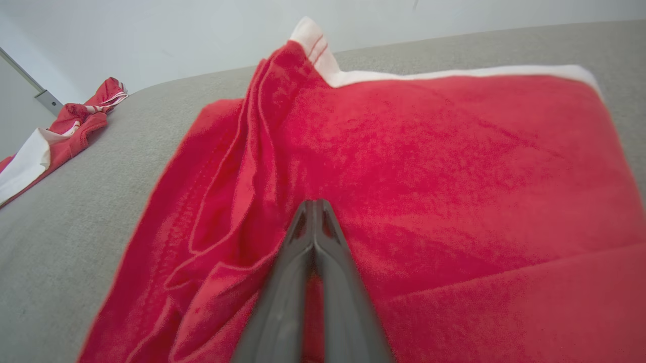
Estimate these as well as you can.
The z-distance from the camera to the point at 85,241 is 17.7 cm.
Looking through the camera, the point at 272,42 is about 48.6 cm away.
Relative to the camera, the point at 67,255 sits at a depth of 17.6 cm.
In the real scene, the point at 160,149 and the point at 203,187 are separated by 13.7 cm, point to point.
The actual distance between the point at 79,221 and the point at 67,255 is close to 3.4 cm.
Between the point at 203,187 and the point at 79,221, the one more in the foreground is the point at 203,187.
